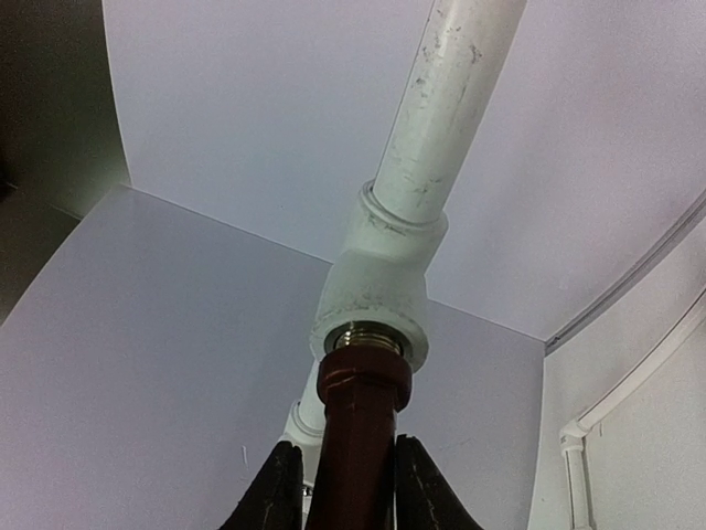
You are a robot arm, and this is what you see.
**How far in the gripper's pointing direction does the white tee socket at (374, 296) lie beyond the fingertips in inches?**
1.2

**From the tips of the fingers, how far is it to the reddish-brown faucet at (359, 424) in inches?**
0.5

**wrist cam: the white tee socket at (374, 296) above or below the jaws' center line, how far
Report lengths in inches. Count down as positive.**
-1.2

